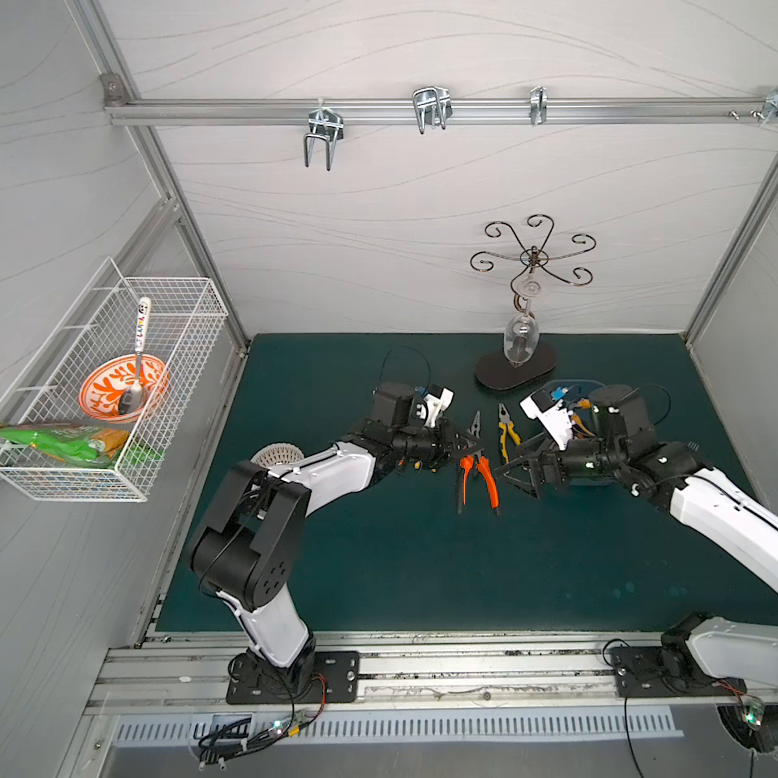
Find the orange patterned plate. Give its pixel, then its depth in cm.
(100, 390), 68.4 cm
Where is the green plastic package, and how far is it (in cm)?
(108, 447), 56.9 cm
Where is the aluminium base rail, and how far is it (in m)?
(397, 673), 0.763 m
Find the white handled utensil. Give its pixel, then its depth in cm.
(138, 390), 68.4 cm
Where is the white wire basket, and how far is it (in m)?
(101, 404), 0.677 m
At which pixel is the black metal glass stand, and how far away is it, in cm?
(495, 373), 115.2 cm
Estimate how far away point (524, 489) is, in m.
0.69
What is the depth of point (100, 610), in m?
0.76
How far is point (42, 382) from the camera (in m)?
0.63
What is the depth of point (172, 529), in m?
0.96
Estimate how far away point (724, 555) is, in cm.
52.6
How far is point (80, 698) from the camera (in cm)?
72.9
